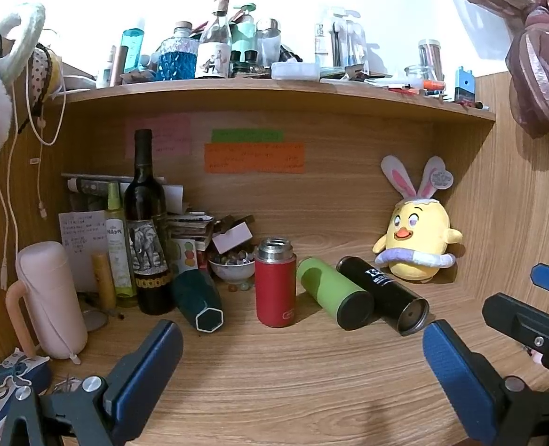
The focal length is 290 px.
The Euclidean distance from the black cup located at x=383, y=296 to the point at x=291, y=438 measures 26.3 cm.
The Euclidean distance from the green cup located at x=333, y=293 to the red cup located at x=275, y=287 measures 9.0 cm.
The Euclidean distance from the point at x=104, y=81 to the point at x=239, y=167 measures 32.9 cm.
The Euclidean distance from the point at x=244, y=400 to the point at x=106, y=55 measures 55.7 cm.
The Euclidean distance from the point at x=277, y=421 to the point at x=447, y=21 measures 91.9 cm.
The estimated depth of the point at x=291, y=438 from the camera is 22.2 cm.
